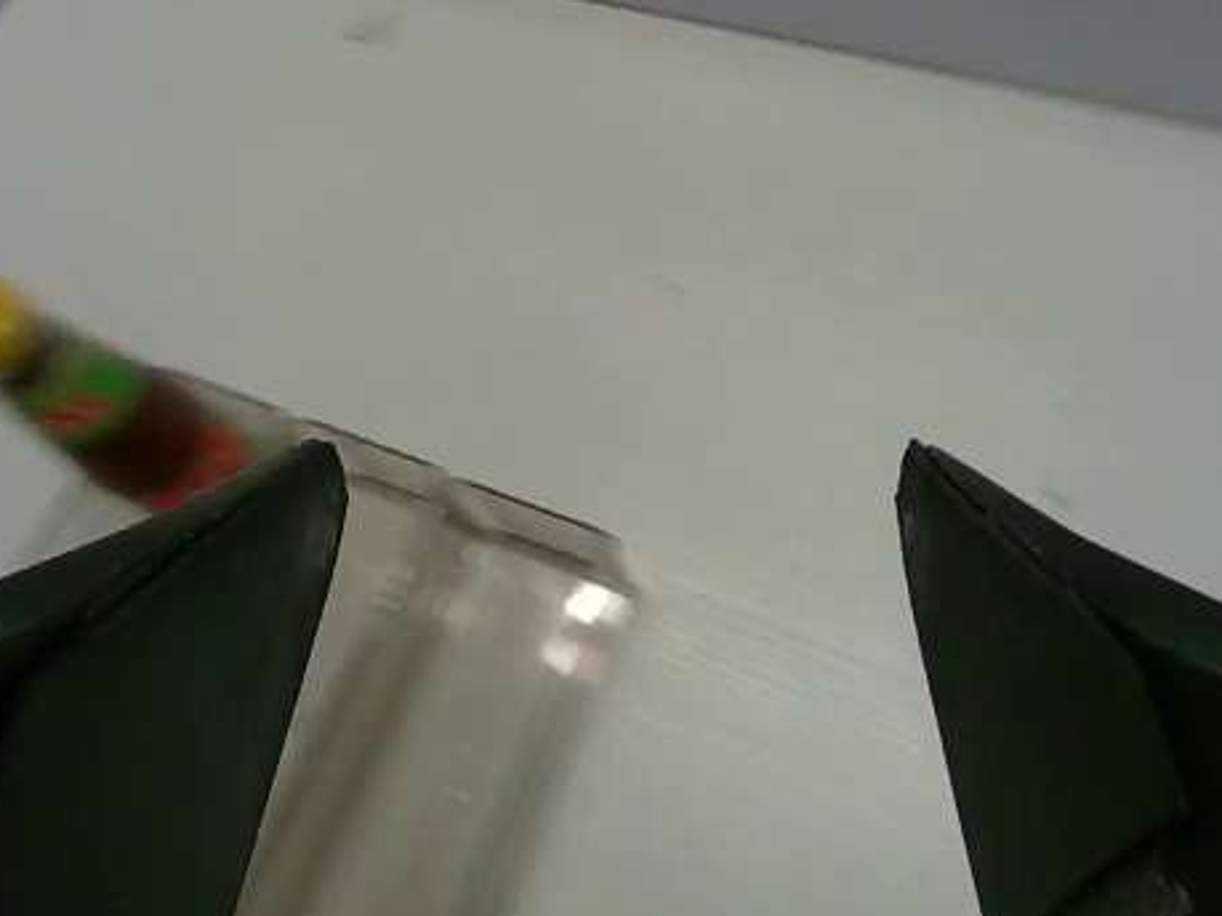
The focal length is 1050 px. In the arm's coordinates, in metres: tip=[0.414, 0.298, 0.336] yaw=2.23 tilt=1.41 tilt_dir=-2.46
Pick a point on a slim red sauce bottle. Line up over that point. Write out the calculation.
Slim red sauce bottle: pixel (105, 406)
Spot straight below the gripper: (746, 776)
Offset right in the picture ≈ -0.216 m
Offset up in the picture ≈ 0.104 m
Picture right, in the arm's axes = (cos(yaw), sin(yaw)) = (cos(2.23), sin(2.23)) = (-0.612, 0.790)
Picture up, in the arm's axes = (-sin(yaw), cos(yaw)) = (-0.790, -0.612)
Move = offset right · picture right + offset up · picture up = -0.216 · (-0.612, 0.790) + 0.104 · (-0.790, -0.612) = (0.050, -0.234) m
Goal = tip + move = (0.414, 0.298) + (0.050, -0.234) = (0.464, 0.064) m
Length of the move = √(0.050² + (-0.234)²) = 0.239 m
Lined up before moving (within 0.02 m)? 0.239 ≥ 0.02, so no
